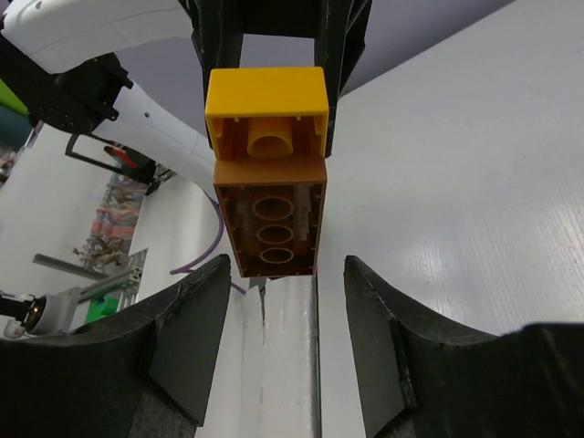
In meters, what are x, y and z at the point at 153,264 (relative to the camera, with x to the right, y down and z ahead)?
(-0.360, 0.116, 0.883)

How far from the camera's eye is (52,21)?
0.944 feet

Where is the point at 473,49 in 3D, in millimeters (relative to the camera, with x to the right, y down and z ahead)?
(277, -267, 566)

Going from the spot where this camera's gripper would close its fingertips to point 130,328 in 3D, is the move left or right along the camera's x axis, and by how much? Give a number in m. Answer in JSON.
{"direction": "left", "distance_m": 0.030}

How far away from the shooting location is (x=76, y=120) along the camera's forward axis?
1.257ft

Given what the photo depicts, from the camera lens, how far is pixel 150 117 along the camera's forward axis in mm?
425

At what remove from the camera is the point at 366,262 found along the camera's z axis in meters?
0.516

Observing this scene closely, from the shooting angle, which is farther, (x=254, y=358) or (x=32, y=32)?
(x=254, y=358)

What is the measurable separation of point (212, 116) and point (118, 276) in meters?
0.973

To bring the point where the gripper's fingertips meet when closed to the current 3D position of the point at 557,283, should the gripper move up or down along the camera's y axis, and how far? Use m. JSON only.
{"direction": "down", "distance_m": 0.050}

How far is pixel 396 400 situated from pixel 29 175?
256.9 centimetres

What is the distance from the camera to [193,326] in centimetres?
10.0

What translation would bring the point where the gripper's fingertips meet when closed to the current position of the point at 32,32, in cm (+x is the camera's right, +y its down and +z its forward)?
(-21.9, -17.4, 14.9)

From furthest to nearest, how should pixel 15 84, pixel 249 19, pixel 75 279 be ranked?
1. pixel 75 279
2. pixel 15 84
3. pixel 249 19

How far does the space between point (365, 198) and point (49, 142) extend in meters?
2.341

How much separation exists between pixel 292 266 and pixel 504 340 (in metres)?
0.105

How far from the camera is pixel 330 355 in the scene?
48.4cm

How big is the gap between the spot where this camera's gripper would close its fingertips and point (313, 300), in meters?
0.406

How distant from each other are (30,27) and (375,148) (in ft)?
1.533

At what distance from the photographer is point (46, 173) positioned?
2.125 metres

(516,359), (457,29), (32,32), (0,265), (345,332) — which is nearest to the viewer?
(516,359)

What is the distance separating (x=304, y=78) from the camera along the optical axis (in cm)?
9.7

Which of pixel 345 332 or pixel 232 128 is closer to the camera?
pixel 232 128

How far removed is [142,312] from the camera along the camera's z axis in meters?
0.086

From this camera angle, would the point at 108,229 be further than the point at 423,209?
Yes

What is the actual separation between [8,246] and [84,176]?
0.589 m

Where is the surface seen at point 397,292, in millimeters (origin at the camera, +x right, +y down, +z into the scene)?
(28, 21, 101)
